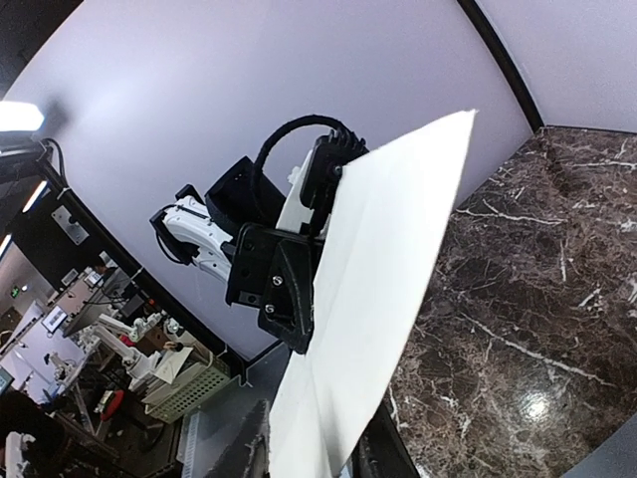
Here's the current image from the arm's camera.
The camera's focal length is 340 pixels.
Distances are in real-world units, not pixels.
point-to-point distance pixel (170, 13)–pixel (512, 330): 844 mm.
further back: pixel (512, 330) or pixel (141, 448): Pixel (141, 448).
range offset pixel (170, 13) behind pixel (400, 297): 487 mm.
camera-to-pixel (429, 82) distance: 694 mm.
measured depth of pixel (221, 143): 668 mm.
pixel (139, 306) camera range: 868 mm.
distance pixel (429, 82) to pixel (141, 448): 3196 mm.
